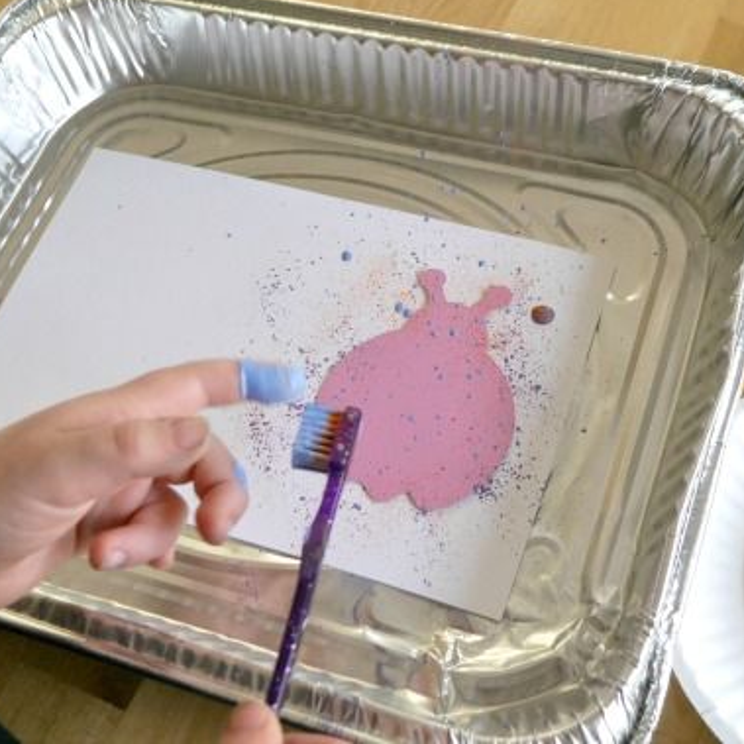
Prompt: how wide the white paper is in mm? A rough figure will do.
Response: It's about 171 millimeters across.

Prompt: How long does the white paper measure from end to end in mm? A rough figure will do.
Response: I'd put the white paper at 274 millimeters.

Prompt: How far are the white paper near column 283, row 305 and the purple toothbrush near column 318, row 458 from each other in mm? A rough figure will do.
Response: approx 161 millimeters

